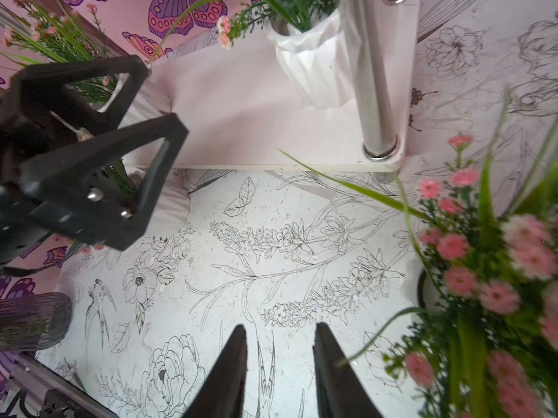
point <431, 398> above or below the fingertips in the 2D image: below
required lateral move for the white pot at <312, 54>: right
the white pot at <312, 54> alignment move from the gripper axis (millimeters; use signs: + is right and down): (25, -103)
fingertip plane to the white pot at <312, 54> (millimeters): 162
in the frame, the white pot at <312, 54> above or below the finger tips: above
